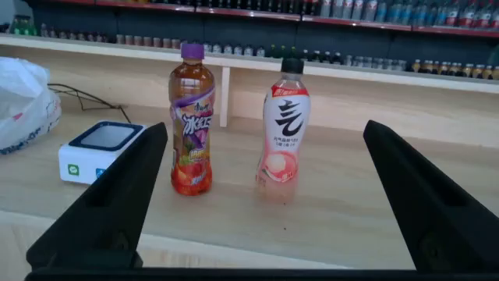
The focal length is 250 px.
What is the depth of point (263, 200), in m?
0.398
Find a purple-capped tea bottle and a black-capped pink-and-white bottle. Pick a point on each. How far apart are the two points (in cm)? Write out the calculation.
Purple-capped tea bottle: pixel (192, 118), depth ~ 33.4 cm
Black-capped pink-and-white bottle: pixel (284, 130), depth ~ 34.6 cm
Difference in the image plane ~ 12.5 cm
Depth difference = 34.6 - 33.4 = 1.2 cm
Straight-line distance = sqrt(difference in the image plane**2 + depth difference**2) = sqrt(12.5**2 + 1.2**2) = 12.6 cm
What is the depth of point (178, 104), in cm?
32.6
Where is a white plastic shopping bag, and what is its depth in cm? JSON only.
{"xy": [25, 105], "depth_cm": 52.7}
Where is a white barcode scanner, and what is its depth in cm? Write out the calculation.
Pixel: (100, 150)
Opposite edges: (62, 180), (118, 122)
Apparent size = sqrt((118 - 62)**2 + (180 - 122)**2) = 81 px
Real size ~ 12.5 cm
Distance from the camera = focal length * real size / apparent size = 250 * 12.5 / 81 = 38.6 cm
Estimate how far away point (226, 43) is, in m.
2.008
